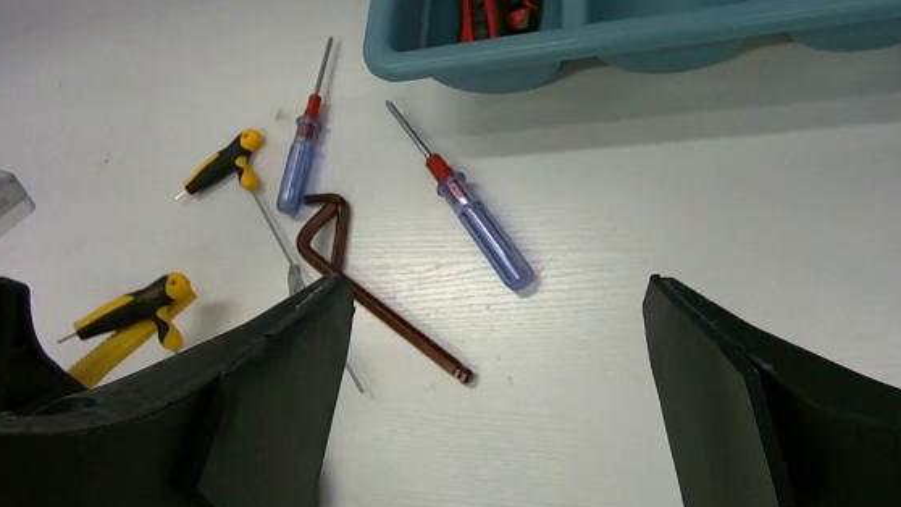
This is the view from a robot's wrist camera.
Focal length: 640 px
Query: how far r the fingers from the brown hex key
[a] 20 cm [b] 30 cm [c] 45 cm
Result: b
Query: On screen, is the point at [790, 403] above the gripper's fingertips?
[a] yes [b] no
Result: b
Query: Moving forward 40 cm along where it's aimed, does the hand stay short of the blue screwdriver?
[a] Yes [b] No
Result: b
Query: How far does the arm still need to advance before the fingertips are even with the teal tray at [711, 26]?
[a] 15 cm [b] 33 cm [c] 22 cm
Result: c
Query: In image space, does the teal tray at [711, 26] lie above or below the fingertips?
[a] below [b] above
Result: b
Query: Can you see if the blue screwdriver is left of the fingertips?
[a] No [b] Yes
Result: b
